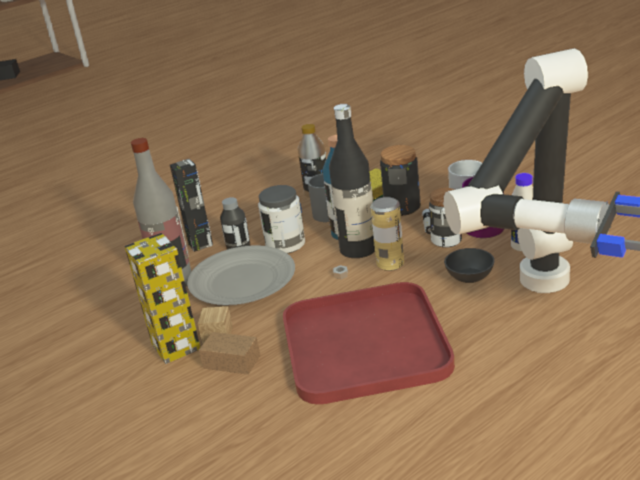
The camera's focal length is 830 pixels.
### Let me know the depth of the box seen at x=230, y=353. Report lengths in m. No need to be exact.
1.3

### Let me know the depth of the bowl seen at x=469, y=264. Report lengths in m. No need to be exact.
1.5

### Let me know the depth of the plate seen at x=241, y=275. Report lengths in m. No need to be exact.
1.6

### Let me know the depth of the surface at x=334, y=378. Report lengths in m. No need to be exact.
1.3

### Let me know the depth of the surface at x=197, y=150. Report lengths in m. No need to be exact.
2.2

